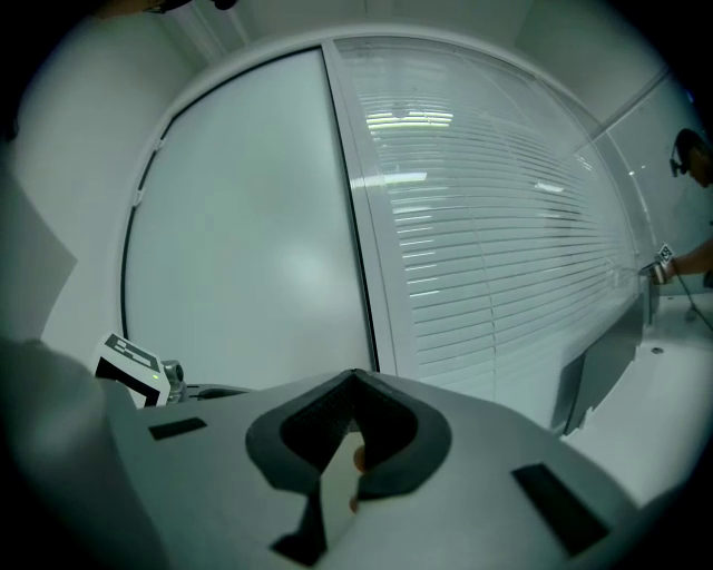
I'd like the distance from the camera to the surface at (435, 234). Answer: Maybe 0.250 m.
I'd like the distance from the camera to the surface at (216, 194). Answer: Maybe 0.301 m.
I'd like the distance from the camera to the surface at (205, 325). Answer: Maybe 0.282 m.
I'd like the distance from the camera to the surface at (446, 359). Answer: Maybe 0.237 m.
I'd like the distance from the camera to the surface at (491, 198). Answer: Maybe 0.249 m.
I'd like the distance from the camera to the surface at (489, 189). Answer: Maybe 0.250 m.
